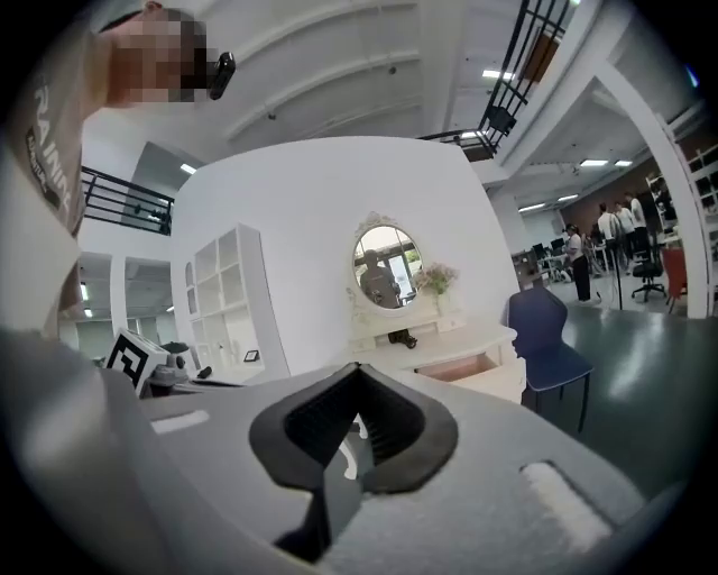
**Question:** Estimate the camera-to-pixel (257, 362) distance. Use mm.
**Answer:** Pixel (257, 362) sits about 1227 mm away.

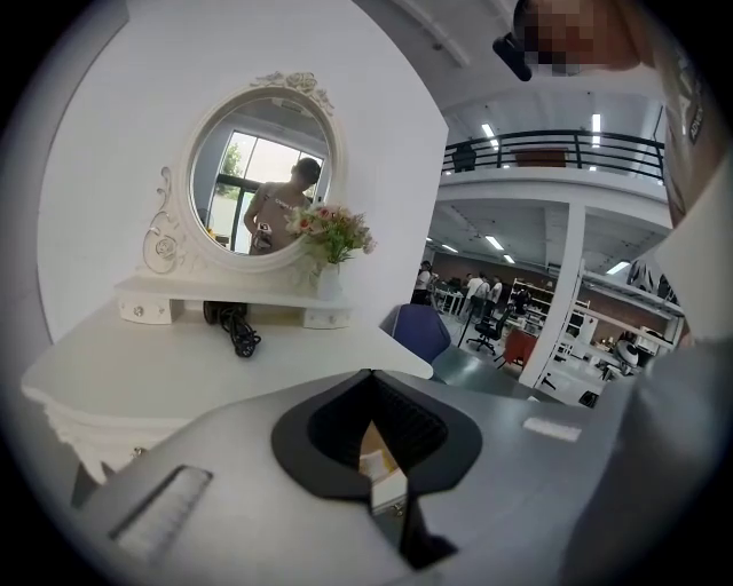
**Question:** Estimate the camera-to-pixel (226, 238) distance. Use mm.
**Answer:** Pixel (226, 238) sits about 422 mm away.

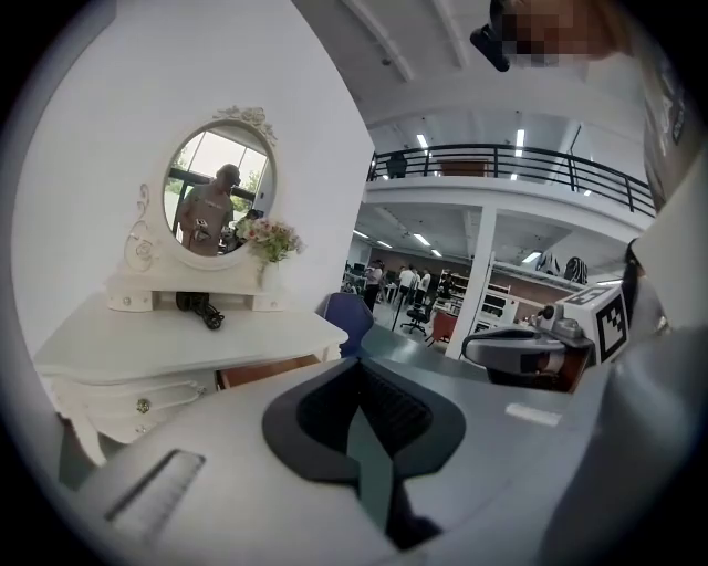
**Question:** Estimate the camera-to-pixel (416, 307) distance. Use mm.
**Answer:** Pixel (416, 307) sits about 4331 mm away.

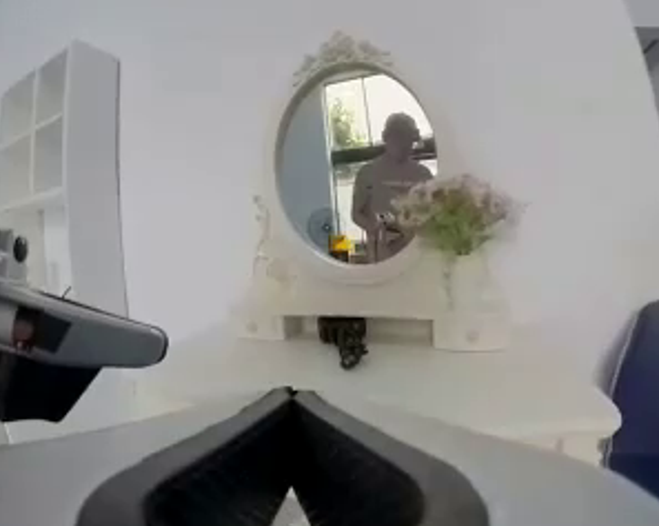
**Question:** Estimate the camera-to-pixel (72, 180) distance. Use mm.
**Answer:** Pixel (72, 180) sits about 994 mm away.

